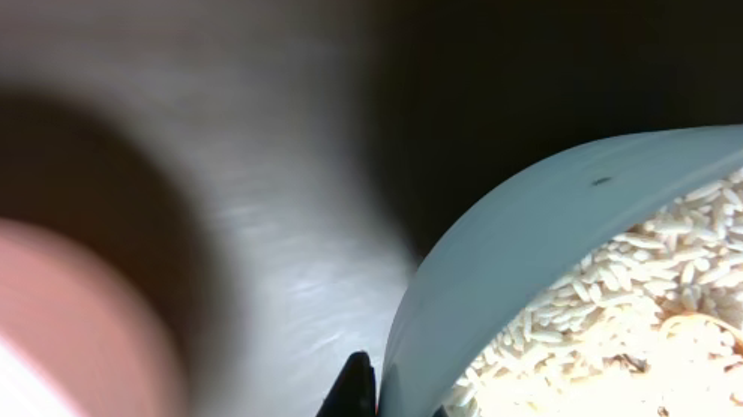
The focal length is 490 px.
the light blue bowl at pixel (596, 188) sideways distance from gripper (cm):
right: 3.4
